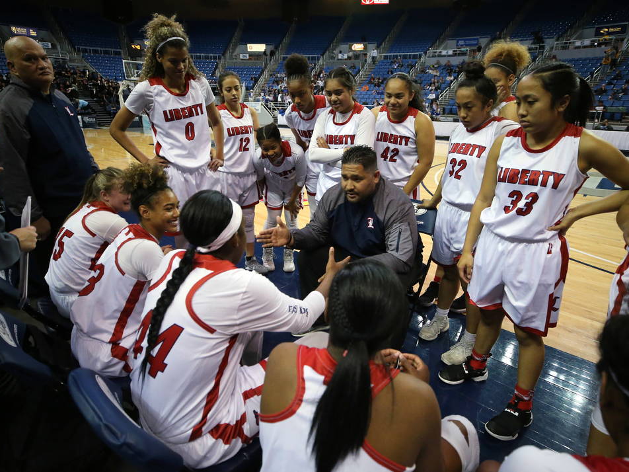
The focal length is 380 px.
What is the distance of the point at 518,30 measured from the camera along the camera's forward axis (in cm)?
2243

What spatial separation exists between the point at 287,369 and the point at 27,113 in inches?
104

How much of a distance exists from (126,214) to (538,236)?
209 inches

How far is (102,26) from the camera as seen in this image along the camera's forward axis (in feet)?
90.3

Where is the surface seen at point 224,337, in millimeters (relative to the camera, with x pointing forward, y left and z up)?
(1448, 343, -389)

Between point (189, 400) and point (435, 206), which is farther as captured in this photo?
point (435, 206)

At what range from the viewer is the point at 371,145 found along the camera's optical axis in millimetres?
3026

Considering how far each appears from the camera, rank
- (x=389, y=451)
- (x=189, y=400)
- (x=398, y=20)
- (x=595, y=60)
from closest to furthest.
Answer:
(x=389, y=451), (x=189, y=400), (x=595, y=60), (x=398, y=20)

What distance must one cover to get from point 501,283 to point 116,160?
410 inches

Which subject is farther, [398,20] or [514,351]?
[398,20]

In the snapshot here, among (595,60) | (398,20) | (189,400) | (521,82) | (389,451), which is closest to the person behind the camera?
(389,451)

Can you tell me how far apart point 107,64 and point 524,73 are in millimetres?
30731

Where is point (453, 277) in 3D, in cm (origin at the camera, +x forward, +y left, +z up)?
(286, -107, -32)

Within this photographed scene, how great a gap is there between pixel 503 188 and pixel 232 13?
32.8m

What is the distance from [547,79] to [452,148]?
111cm

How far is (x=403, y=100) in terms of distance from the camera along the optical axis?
291cm

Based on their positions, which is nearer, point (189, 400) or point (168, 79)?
point (189, 400)

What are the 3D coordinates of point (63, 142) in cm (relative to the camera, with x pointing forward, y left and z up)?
(276, 182, 68)

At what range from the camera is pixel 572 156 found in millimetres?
1725

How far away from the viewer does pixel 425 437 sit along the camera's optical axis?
3.38 ft

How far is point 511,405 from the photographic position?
2086 mm

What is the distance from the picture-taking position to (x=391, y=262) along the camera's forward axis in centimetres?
217

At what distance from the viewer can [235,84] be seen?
3.78 m
